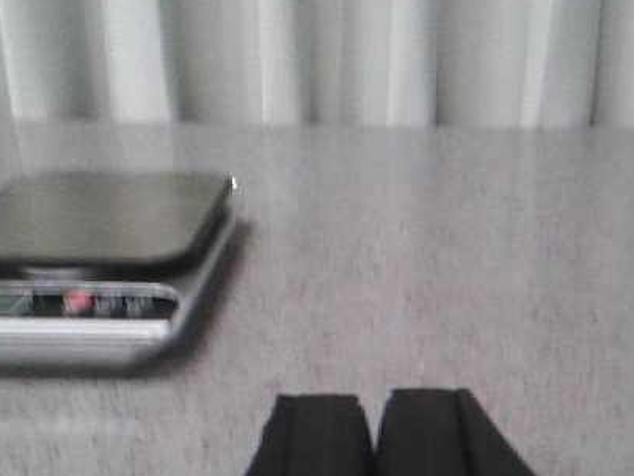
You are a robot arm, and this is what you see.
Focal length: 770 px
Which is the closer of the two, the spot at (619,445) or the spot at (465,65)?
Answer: the spot at (619,445)
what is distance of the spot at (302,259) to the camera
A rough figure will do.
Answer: roughly 0.47 meters
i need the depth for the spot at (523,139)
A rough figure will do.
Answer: roughly 0.74 meters
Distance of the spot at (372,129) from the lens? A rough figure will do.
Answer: roughly 0.78 meters
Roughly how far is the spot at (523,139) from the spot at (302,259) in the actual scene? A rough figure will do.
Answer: roughly 0.35 meters
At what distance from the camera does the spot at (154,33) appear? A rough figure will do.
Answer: roughly 0.78 meters
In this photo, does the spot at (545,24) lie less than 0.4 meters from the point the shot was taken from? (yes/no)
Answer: no
